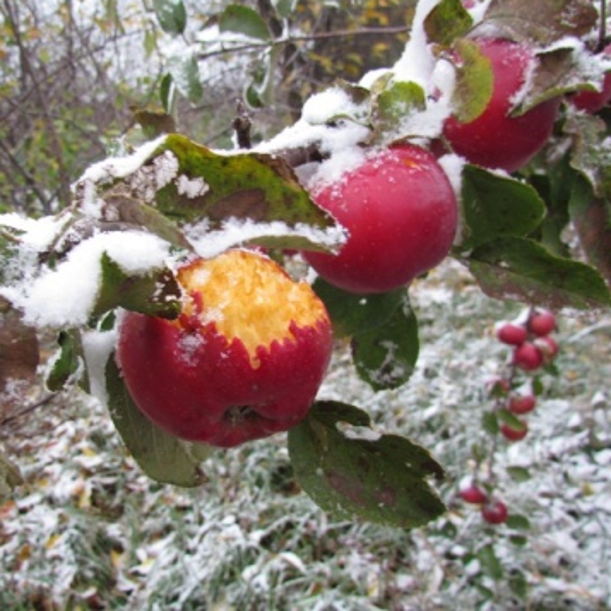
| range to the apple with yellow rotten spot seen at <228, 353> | 332 mm |
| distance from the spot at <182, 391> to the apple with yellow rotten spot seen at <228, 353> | 21 mm |
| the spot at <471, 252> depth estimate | 454 mm |
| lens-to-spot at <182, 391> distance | 335 mm |
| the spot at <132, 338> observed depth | 343 mm |
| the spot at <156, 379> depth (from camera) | 337 mm |
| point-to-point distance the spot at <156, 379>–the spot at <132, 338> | 18 mm |
